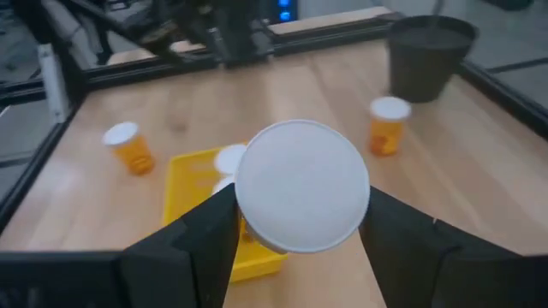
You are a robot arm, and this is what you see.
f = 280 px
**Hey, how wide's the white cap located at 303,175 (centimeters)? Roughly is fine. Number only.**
5

